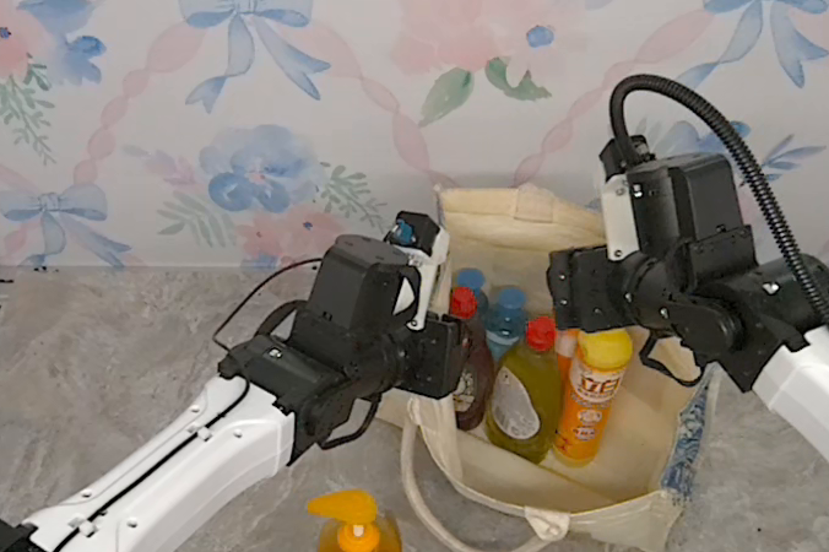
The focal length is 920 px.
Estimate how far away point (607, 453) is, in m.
1.05
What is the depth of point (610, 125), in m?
0.66
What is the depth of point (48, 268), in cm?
126.9
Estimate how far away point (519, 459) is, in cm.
102.5
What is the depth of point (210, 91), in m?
1.06
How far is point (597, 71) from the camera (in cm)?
105.1
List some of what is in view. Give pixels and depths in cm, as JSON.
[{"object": "yellow-green red cap bottle", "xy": [525, 400], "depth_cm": 96.3}, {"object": "blue bottle at back", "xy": [503, 322], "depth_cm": 100.7}]
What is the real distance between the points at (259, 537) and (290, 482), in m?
0.07
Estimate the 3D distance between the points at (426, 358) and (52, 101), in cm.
60.3
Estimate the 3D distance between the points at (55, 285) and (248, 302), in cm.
60.1
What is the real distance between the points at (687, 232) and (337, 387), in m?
0.25
